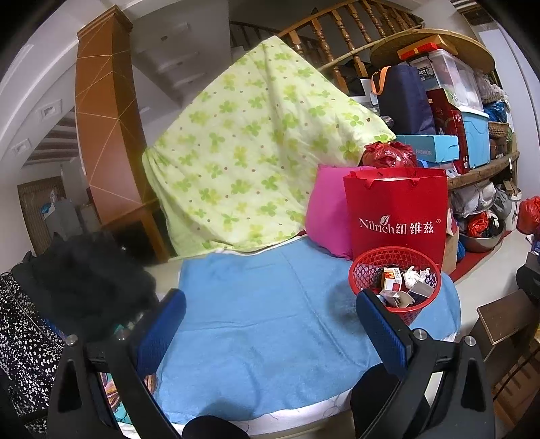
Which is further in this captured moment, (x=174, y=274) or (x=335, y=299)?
(x=174, y=274)

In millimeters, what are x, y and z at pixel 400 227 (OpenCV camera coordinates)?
(389, -12, 526)

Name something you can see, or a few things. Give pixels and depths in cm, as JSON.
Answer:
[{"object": "bare towel", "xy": [263, 311], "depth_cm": 64.5}]

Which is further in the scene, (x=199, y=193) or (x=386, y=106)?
(x=199, y=193)

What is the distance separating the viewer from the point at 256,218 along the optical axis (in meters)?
1.257

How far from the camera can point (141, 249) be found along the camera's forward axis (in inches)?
44.95

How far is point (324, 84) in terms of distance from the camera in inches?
37.22

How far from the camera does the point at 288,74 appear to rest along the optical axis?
40.18 inches

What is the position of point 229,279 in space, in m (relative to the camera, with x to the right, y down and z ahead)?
(-0.180, 0.212, 0.901)

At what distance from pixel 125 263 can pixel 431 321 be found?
48.36 inches

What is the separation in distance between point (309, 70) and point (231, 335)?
4.711 ft

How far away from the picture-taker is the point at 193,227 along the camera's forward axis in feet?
4.243

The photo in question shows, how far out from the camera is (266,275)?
2.784ft

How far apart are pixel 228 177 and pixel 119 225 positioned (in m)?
0.780

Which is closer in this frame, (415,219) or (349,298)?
(415,219)

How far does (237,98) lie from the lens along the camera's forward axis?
1.153 meters

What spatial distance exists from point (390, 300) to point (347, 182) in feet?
1.263

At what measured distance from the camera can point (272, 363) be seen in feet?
1.451
